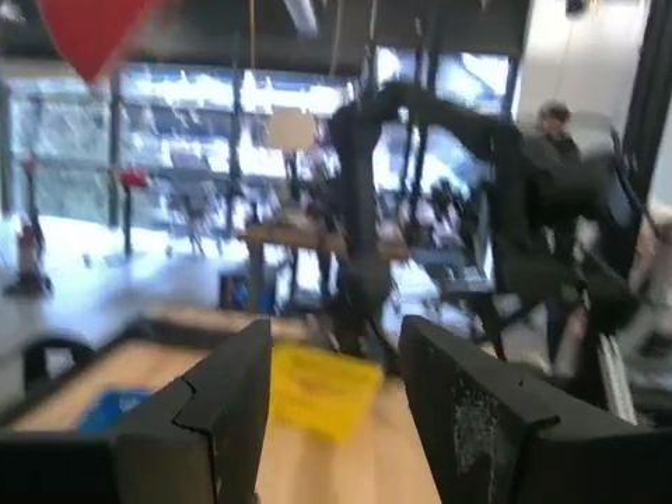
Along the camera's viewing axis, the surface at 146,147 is 184.5 in out.
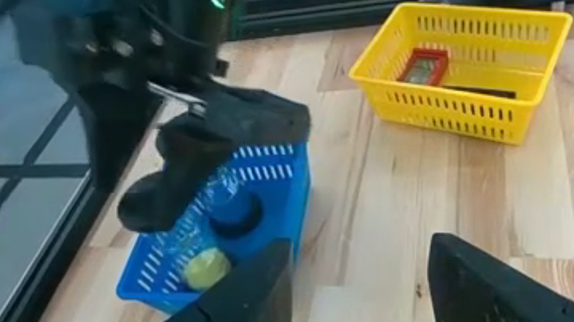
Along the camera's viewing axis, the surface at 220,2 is 10.9 in out.
